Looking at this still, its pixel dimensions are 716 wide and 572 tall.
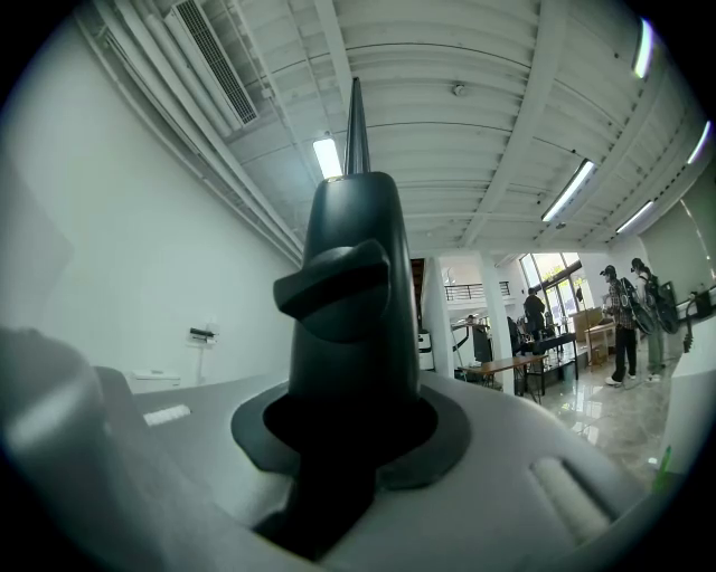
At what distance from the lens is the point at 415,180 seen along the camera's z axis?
1711mm

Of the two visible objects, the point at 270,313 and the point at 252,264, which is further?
the point at 270,313

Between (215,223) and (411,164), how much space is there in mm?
2172

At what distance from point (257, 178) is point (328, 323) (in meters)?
2.261

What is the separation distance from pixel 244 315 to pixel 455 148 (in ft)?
9.669

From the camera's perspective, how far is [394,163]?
1525 mm

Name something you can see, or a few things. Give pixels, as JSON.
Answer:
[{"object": "dark fitting", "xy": [341, 291]}]

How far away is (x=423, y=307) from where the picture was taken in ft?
11.739

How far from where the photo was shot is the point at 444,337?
2.394 metres

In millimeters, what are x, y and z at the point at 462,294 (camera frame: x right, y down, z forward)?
(4355, 593, 6123)

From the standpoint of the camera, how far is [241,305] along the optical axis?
5.727 ft

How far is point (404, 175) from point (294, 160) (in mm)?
1188

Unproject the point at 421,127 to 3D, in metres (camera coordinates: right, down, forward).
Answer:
(0.595, -1.363, 1.145)

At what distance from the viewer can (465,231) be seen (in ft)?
8.160

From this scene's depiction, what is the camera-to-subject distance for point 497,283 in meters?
2.286

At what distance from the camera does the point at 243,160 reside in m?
1.380

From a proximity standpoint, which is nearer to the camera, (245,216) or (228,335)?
(228,335)

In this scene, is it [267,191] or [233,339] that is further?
[267,191]
